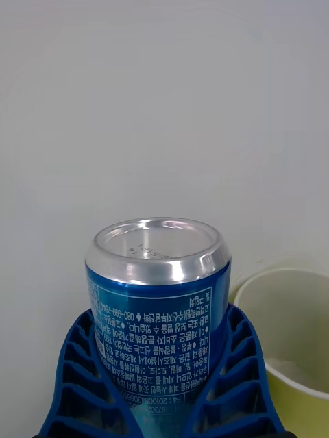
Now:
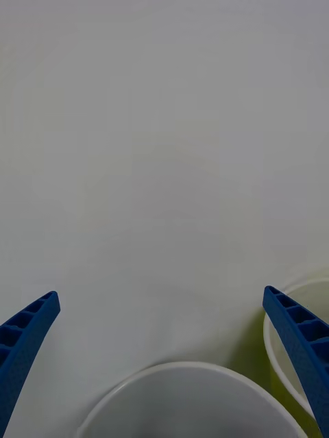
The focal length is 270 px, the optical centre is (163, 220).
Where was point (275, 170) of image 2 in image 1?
[251, 188]
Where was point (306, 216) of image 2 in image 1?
[276, 224]
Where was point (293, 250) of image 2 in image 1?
[263, 251]
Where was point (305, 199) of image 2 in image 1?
[275, 211]
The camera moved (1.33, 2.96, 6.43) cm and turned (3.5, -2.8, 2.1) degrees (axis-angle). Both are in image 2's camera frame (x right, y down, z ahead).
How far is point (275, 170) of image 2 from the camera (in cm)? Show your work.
Match in image 1: (251, 188)
Lens distortion: small
Corrected for the turn = (251, 188) rotated by (-3.5, 2.8, -2.1) degrees = (264, 201)
Parallax in y = 201 − 170 = 31 px
Pixels from centre = 201 − 220 = -19 px
Depth = (focal length × move down − pixels from centre × move ahead) / parallax = (270 × 2.96 − (-19) × 6.43) / 31 = (799.2 − (-122.17)) / 31 = 921.37 / 31 = 29.7 cm
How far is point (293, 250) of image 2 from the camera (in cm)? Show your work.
Match in image 1: (263, 251)
Lens distortion: small
Corrected for the turn = (263, 251) rotated by (-3.5, 2.8, -2.1) degrees = (281, 265)
Parallax in y = 265 − 250 = 15 px
Pixels from centre = 265 − 220 = 45 px
Depth = (focal length × move down − pixels from centre × move ahead) / parallax = (270 × 2.96 − 45 × 6.43) / 15 = (799.2 − 289.35) / 15 = 509.85 / 15 = 34.0 cm
